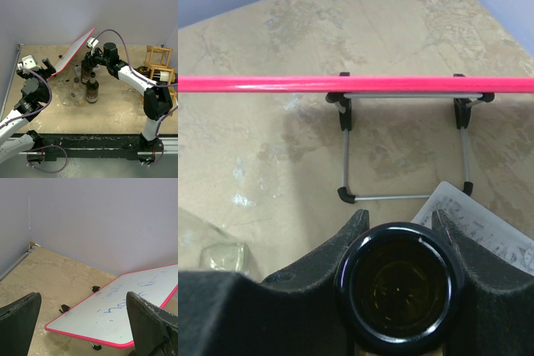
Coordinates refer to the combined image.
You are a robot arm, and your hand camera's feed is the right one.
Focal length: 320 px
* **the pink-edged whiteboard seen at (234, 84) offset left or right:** Left: 3 inches.
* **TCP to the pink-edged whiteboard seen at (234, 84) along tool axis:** 1 inch.
